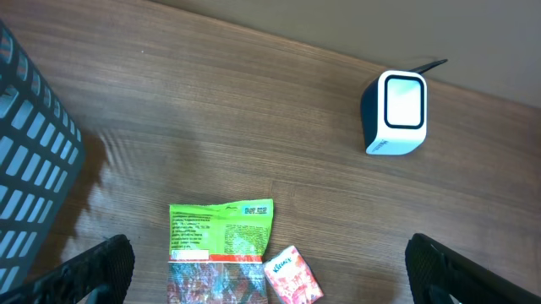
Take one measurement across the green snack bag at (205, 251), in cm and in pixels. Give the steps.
Physical size ≈ 12.0 cm
Edges: (169, 251), (263, 251)
Size in the image = 263 - 169 = 94 px
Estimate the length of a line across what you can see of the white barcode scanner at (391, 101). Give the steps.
Physical size ≈ 10.2 cm
Edges: (363, 94), (426, 111)
Size in the image = √((426 - 363)² + (111 - 94)²) = 65 px
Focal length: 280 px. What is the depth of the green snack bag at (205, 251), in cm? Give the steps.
Distance from the camera = focal length × physical size / size in the image = 280 × 12.0 / 94 = 35.7 cm
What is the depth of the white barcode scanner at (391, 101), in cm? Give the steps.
Distance from the camera = focal length × physical size / size in the image = 280 × 10.2 / 65 = 43.9 cm
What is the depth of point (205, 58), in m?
0.48
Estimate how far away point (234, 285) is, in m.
0.34
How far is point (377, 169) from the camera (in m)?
0.47
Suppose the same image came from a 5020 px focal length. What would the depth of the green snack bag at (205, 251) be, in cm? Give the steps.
Distance from the camera = focal length × physical size / size in the image = 5020 × 12.0 / 94 = 640.9 cm
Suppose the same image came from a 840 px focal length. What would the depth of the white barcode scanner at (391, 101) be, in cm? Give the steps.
Distance from the camera = focal length × physical size / size in the image = 840 × 10.2 / 65 = 131.8 cm
